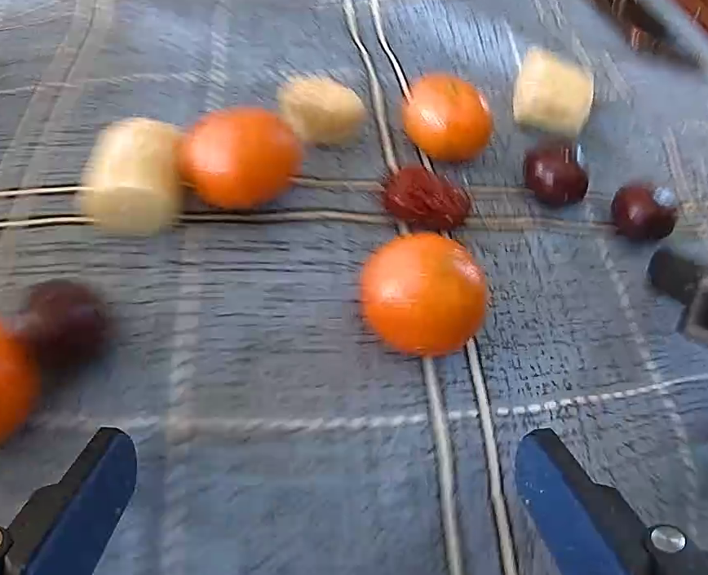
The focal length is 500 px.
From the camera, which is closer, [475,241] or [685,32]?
[475,241]

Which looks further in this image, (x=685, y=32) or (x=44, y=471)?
(x=685, y=32)

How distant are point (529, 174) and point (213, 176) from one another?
134mm

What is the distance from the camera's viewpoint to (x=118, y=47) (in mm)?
220

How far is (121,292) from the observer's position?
0.502ft

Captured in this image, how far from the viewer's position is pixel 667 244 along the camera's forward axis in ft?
0.708

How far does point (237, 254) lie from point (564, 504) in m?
0.128

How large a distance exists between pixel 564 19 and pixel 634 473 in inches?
13.10

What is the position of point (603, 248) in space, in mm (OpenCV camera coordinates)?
(112, -18, 206)

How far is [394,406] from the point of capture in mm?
150

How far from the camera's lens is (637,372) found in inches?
6.81

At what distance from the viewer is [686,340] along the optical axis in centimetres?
18.6

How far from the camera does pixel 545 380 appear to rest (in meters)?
0.165

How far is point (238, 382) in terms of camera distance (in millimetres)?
145

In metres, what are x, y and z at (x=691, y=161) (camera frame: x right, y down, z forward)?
(0.215, -0.080, 0.259)

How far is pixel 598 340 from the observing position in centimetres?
17.8

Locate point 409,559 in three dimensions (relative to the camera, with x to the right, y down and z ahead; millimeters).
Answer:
(16, 75, 125)

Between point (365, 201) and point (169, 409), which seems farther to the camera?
point (365, 201)

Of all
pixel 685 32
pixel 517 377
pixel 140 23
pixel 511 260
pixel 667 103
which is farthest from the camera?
pixel 685 32

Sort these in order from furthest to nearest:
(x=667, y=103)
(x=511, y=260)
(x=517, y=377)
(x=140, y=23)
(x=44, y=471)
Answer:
(x=667, y=103), (x=140, y=23), (x=511, y=260), (x=517, y=377), (x=44, y=471)

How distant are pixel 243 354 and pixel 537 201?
144mm

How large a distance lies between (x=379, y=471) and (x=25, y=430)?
0.351 ft

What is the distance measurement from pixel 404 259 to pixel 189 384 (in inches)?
2.91
